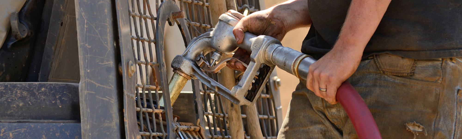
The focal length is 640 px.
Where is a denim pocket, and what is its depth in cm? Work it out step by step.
Pixel: (410, 69)
Endpoints: (375, 62), (442, 76)
Size in the image = √((442 - 375)² + (76 - 62)²) = 68 px
Real size ≈ 14.0 cm
Depth = focal length · real size / size in the image = 640 · 14.0 / 68 = 131.8 cm
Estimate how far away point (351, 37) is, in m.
1.287
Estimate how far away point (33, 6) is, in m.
1.798
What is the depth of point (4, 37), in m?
1.725
